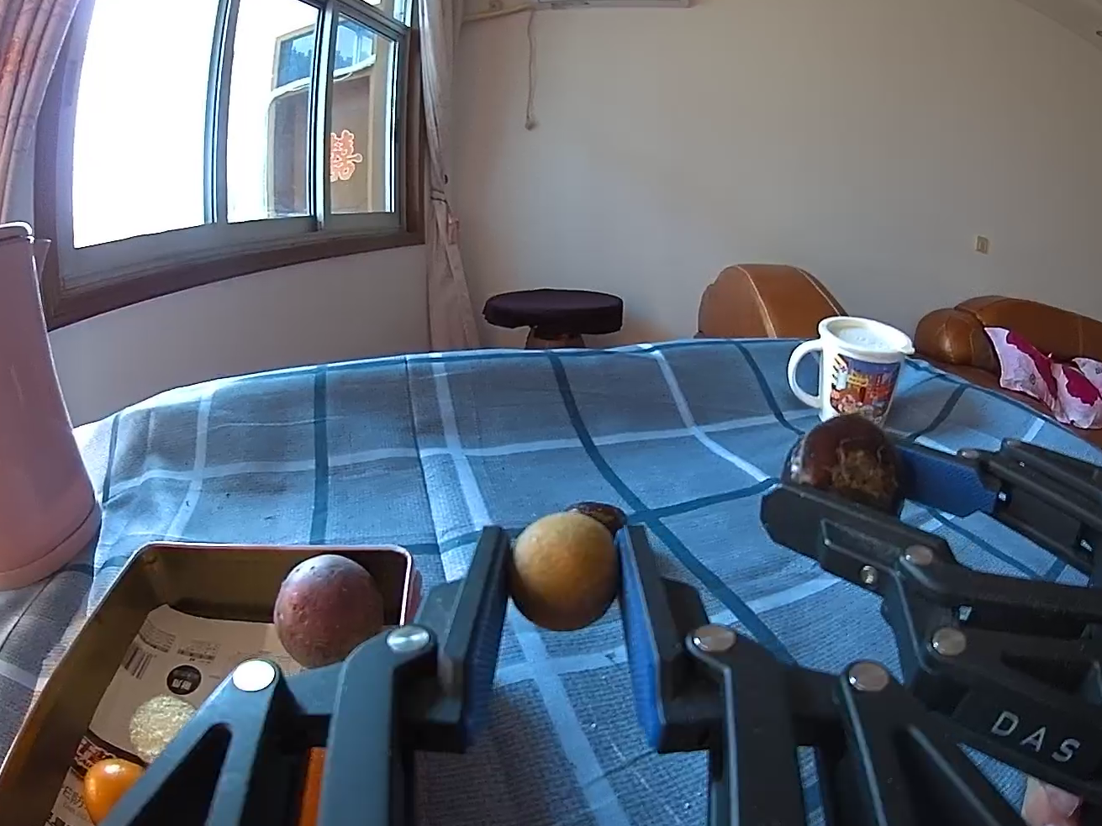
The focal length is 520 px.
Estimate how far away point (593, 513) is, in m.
0.269
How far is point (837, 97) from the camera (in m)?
1.940
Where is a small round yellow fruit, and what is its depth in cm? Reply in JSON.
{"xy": [565, 562], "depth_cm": 10.5}
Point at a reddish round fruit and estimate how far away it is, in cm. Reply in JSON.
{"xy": [326, 607], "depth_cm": 17.3}
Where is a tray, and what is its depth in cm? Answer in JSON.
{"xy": [209, 581], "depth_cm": 19.5}
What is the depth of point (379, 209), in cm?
208.4
